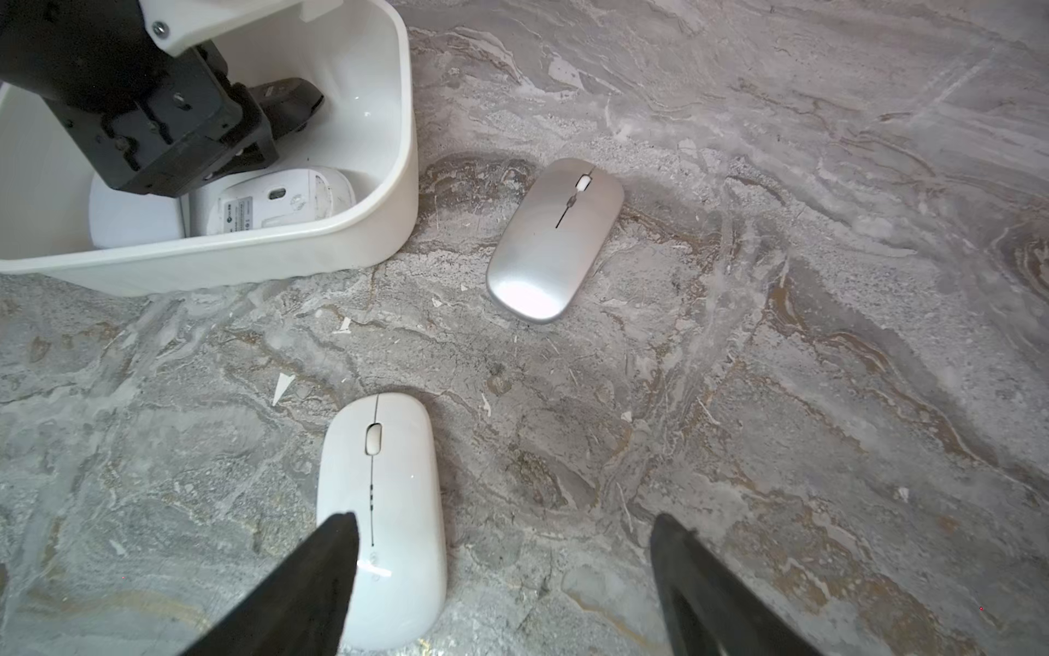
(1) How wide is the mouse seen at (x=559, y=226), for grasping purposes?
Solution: 5.6 cm
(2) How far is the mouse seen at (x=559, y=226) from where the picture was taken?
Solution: 22.2 cm
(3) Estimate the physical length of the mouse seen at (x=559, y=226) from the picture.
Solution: 10.8 cm
